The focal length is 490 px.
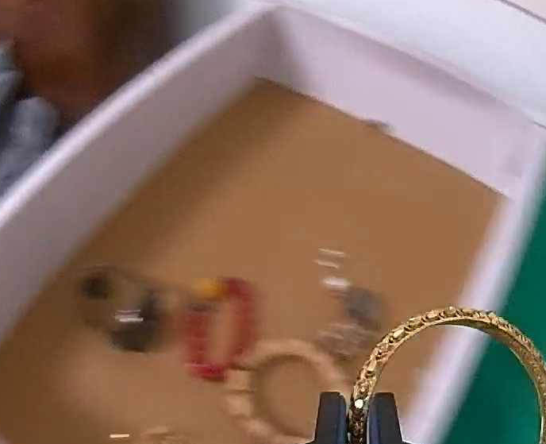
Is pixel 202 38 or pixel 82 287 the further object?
pixel 202 38

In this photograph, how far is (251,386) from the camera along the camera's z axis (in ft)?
1.097

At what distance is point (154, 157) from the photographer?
0.443m

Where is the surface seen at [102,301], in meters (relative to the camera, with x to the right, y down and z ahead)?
(-0.137, 0.059, 0.370)

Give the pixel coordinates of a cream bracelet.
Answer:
(276, 392)

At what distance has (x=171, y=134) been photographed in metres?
0.447

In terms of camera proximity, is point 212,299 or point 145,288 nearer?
point 145,288

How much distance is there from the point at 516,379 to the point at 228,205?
28.5 cm

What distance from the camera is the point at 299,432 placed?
0.320m

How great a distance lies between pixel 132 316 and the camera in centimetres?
33.5

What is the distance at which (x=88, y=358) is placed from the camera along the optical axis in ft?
1.126

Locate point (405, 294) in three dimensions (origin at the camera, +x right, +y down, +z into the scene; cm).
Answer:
(10.8, 5.8, 38.8)

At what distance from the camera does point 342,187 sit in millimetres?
451

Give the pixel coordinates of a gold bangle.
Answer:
(542, 392)

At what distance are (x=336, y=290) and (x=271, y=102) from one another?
22.8 cm

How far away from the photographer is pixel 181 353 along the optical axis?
0.350 m

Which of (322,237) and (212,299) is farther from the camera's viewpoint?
(322,237)

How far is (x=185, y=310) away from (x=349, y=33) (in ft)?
0.970

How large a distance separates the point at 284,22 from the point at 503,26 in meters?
0.219

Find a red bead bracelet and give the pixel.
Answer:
(217, 329)
